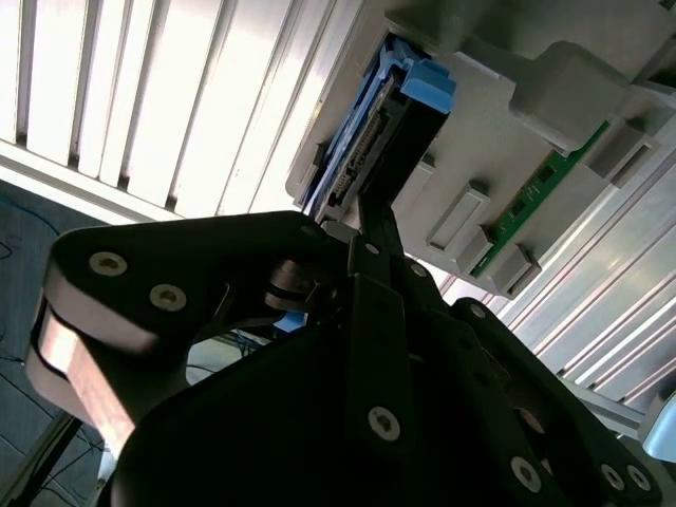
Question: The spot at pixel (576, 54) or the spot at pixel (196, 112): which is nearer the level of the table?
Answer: The spot at pixel (196, 112).

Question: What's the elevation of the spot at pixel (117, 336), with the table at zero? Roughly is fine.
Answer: 25 cm.

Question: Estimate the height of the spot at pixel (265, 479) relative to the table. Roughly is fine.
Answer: 27 cm.

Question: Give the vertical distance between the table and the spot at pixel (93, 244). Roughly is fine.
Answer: 23 cm.

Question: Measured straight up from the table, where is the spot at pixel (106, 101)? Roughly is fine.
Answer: 0 cm.

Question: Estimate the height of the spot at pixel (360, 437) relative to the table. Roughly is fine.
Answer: 26 cm.

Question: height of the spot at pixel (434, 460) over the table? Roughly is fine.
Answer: 25 cm.

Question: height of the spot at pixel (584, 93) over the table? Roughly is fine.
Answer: 14 cm.

